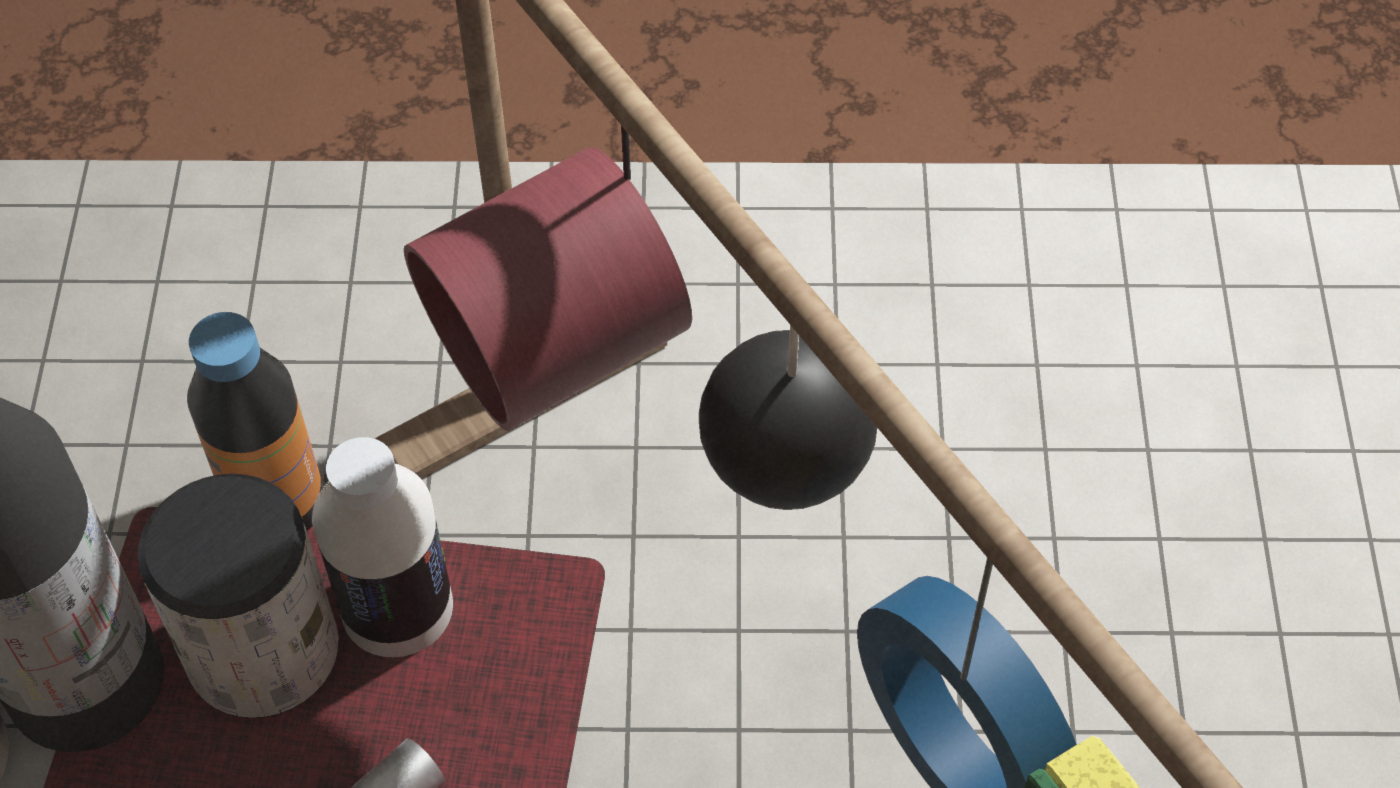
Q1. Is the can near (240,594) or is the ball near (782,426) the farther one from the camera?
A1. can

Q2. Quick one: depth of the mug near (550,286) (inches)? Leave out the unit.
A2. 31.0

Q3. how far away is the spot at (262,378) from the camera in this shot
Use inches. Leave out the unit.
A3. 38.1

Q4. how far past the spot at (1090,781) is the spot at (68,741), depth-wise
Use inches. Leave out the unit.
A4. 12.5

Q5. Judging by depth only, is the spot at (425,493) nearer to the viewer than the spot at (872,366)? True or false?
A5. false

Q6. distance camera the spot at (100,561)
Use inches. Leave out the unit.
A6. 35.9

